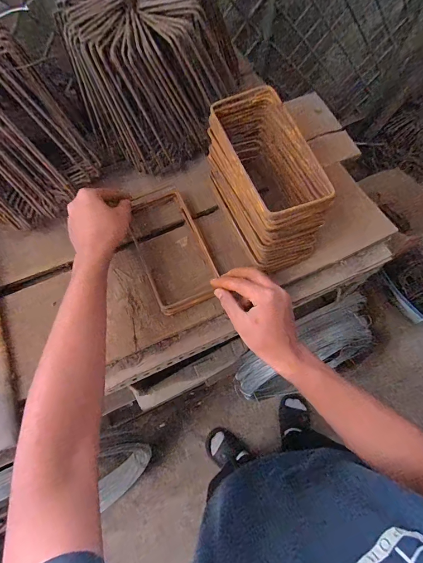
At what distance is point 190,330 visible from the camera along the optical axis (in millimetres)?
481

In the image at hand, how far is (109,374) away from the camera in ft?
1.510

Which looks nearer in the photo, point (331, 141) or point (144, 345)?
point (144, 345)

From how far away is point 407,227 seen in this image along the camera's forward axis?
1393 mm

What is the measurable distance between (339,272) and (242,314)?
19.9cm

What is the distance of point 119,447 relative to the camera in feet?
3.617

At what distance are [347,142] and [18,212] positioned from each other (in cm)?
59.5

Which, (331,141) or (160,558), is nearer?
(331,141)

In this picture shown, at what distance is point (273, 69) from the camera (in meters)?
1.005

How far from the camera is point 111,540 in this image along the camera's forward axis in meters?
1.130

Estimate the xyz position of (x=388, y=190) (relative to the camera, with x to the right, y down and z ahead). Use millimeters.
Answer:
(781, -402, 1400)

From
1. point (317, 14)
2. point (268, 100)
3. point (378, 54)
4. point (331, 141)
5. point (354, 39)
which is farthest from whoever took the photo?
point (378, 54)

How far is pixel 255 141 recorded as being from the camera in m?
0.525

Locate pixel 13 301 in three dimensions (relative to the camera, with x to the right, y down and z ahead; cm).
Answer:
(-30.4, 3.1, 48.6)

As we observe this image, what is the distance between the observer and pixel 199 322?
480 millimetres

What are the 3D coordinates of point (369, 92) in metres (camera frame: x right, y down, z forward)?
(0.670, -0.800, 1.344)

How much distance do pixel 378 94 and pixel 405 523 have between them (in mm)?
1589

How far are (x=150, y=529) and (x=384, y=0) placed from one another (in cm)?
196.5

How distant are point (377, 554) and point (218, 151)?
1.537 feet

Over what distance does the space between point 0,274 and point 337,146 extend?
0.639 m

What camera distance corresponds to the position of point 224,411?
1.356 m

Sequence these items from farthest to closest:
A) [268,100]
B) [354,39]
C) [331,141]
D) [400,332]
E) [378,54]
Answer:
[400,332] → [378,54] → [354,39] → [331,141] → [268,100]

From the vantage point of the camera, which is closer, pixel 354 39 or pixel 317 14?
pixel 317 14
